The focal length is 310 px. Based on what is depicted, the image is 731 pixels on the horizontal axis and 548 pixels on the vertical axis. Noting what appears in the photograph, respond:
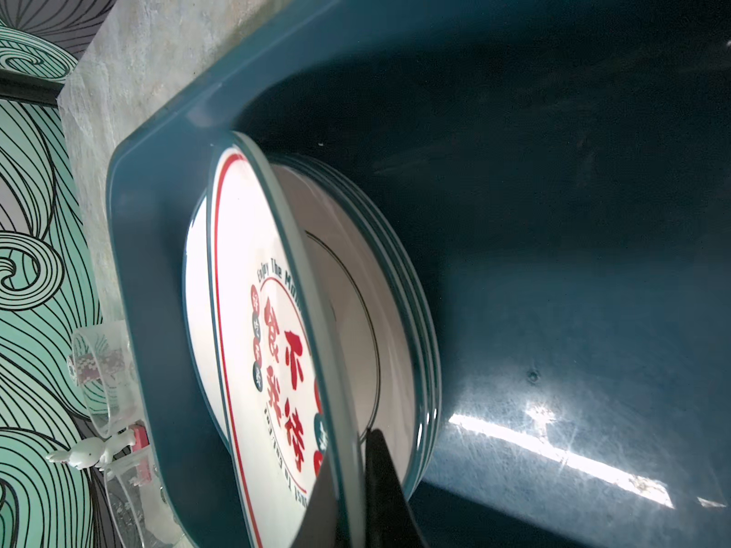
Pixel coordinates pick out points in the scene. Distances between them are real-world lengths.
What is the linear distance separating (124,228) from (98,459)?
16.41 inches

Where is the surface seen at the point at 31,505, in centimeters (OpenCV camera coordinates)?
(-53.6, 34.6, 47.9)

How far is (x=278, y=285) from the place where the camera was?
132 mm

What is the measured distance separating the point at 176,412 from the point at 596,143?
0.29 m

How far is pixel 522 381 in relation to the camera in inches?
5.30

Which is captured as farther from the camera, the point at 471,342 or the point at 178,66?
the point at 178,66

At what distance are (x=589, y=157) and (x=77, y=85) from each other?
1.908 feet

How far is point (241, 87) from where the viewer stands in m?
0.11

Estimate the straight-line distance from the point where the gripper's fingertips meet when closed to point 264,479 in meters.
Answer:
0.13

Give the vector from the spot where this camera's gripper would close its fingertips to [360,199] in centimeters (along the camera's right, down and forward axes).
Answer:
(0.2, -7.8, 3.4)

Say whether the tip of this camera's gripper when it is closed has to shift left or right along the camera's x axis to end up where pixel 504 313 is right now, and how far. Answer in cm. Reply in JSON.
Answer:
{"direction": "right", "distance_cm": 6.3}

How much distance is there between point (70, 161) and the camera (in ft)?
1.54

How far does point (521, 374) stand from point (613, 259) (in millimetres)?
54

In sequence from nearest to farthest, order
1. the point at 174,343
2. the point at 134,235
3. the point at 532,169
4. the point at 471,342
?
the point at 532,169
the point at 471,342
the point at 134,235
the point at 174,343

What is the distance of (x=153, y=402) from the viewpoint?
0.22m

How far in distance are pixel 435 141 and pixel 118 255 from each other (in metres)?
0.21

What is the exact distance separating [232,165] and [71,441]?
674mm

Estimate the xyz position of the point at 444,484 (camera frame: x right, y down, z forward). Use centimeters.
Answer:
(4.1, 10.4, 16.6)

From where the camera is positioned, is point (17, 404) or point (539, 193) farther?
point (17, 404)

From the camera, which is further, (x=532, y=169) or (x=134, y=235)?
(x=134, y=235)

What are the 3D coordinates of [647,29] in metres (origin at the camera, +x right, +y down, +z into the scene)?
(0.082, -0.067, 0.091)

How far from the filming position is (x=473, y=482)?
156mm

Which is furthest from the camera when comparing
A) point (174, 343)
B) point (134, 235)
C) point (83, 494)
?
point (83, 494)

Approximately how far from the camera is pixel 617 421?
0.12m

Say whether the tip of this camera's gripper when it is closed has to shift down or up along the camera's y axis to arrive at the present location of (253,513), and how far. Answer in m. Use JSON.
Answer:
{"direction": "down", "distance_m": 0.086}

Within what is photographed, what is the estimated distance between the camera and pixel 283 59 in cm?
9.6

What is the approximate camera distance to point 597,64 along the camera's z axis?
0.10 metres
